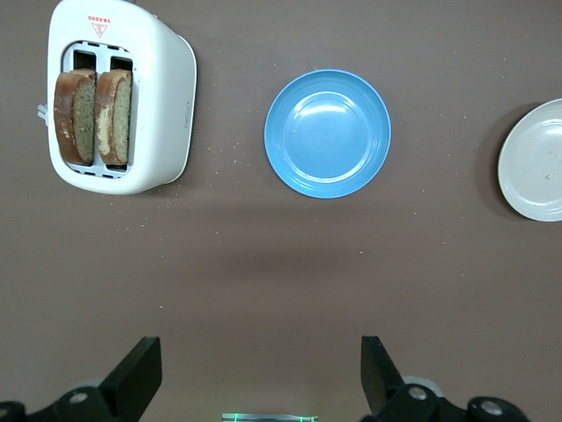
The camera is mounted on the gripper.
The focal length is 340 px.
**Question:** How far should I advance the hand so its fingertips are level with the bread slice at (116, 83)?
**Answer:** The bread slice at (116, 83) is 8.1 inches ahead.

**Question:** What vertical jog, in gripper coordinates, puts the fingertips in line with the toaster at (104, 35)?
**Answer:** In the tool frame, the vertical correction needed to align with the toaster at (104, 35) is 9.5 inches up.

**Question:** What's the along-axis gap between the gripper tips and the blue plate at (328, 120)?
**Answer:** About 15.6 inches, forward only.

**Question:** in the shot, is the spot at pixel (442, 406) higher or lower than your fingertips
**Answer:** In the shot, the spot at pixel (442, 406) appears lower than the fingertips.

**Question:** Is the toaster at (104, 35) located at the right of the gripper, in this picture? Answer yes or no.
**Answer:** No

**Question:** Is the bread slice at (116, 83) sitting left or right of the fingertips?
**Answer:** It's left for the bread slice at (116, 83).

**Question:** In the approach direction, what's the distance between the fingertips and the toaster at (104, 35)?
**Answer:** 9.1 inches forward.

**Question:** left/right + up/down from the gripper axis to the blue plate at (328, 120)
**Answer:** Move the gripper 3.2 inches to the right and 7.0 inches up.

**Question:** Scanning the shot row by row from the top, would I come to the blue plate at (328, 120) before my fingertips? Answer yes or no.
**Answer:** Yes.

